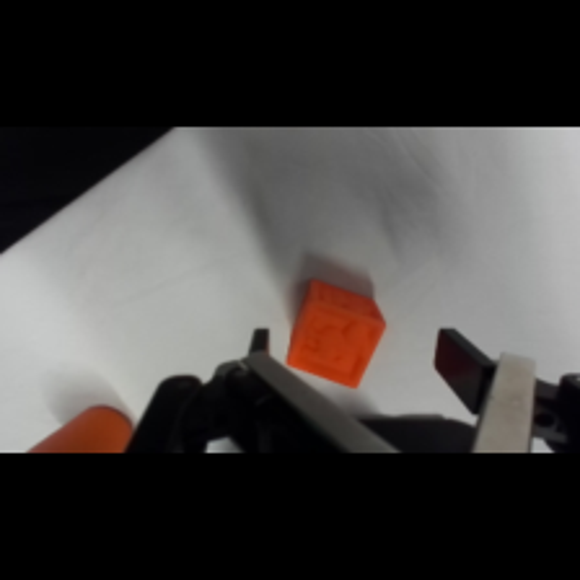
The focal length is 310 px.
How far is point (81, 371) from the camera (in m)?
0.30
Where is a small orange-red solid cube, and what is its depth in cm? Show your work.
Position in the image: (337, 332)
Edges: (299, 321), (375, 348)
Apparent span = sqrt((375 - 299)^2 + (348 - 321)^2) = 81 px
Real span: about 5.5 cm
Depth = focal length * real span / apparent span = 310 * 5.5 / 81 = 21.0 cm
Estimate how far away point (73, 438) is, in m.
0.26
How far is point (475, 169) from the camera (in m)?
0.22
